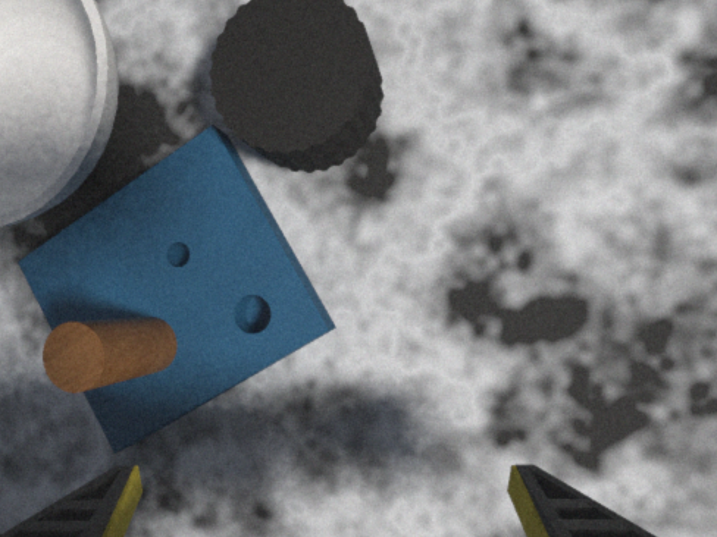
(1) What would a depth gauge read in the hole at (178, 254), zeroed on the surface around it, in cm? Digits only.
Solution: 0.8
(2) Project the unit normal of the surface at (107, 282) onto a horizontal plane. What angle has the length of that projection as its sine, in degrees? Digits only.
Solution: 0
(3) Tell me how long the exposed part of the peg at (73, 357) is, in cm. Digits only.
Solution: 3.5
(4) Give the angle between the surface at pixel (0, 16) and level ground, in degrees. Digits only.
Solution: 44
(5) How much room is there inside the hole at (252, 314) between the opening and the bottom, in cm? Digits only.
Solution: 0.9
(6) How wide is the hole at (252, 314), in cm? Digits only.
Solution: 1.1
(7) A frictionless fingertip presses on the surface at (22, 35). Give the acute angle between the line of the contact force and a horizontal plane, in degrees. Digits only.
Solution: 66
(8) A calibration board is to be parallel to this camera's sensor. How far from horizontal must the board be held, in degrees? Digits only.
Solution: 10
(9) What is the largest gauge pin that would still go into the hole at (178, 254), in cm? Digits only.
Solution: 0.7
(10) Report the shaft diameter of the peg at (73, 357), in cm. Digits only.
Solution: 1.7
